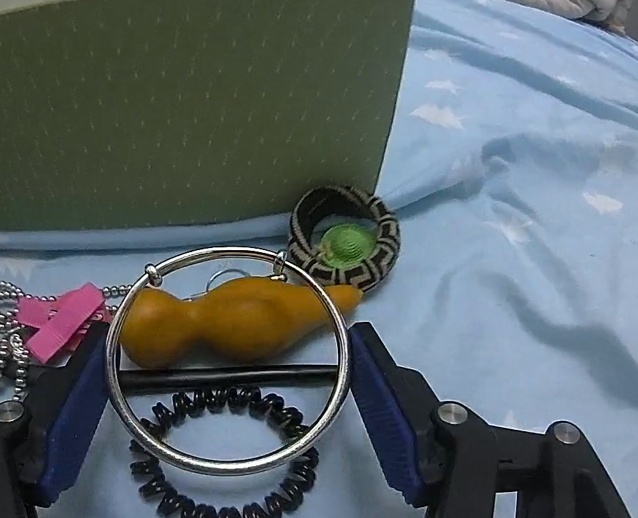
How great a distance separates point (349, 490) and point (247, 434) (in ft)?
0.122

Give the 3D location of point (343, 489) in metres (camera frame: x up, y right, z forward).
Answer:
(-0.071, 0.011, 0.116)

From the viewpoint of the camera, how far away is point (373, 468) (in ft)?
0.400

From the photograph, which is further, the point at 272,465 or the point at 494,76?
the point at 494,76

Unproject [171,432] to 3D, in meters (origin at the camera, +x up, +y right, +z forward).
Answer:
(-0.057, -0.044, 0.121)

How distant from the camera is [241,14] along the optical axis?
4.80 inches

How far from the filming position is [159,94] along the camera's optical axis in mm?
136

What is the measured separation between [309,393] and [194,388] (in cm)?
3.9

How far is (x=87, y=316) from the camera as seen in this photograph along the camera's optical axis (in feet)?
0.435

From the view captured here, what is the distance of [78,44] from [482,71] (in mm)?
348

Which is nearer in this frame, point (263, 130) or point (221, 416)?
point (221, 416)

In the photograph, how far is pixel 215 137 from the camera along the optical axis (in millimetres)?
155

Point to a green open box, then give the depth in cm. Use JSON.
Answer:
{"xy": [137, 105], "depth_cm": 13.7}

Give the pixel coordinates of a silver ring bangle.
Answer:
(228, 363)

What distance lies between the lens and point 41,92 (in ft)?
0.398

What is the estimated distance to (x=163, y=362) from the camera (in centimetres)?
13.0

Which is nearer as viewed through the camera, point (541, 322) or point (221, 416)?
point (221, 416)

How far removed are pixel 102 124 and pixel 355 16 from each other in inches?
4.04

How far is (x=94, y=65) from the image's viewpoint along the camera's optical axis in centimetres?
12.1
